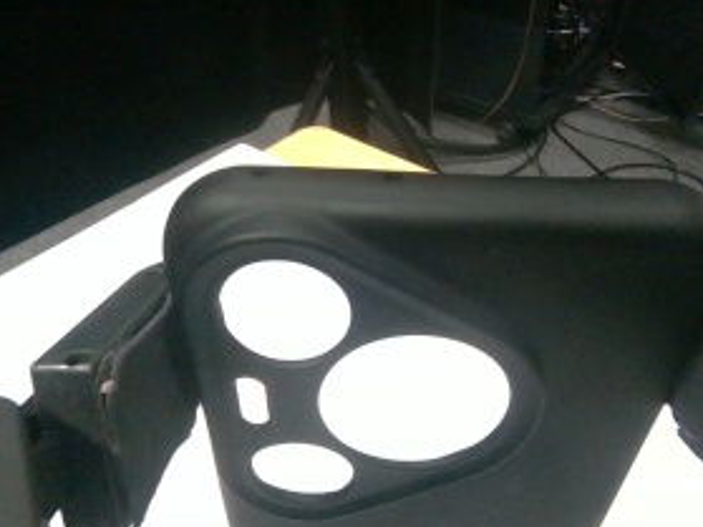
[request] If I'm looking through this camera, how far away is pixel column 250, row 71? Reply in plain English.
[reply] Roughly 142.4 cm.
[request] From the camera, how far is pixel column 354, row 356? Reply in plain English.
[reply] 7.8 cm.
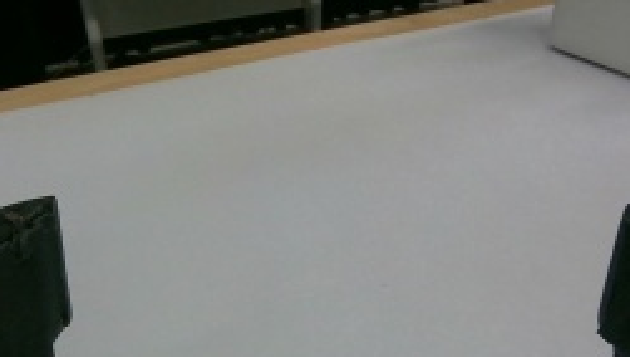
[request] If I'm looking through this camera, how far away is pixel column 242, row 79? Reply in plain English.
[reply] Roughly 43.8 cm.
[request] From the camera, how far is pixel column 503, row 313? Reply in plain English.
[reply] 22.8 cm.
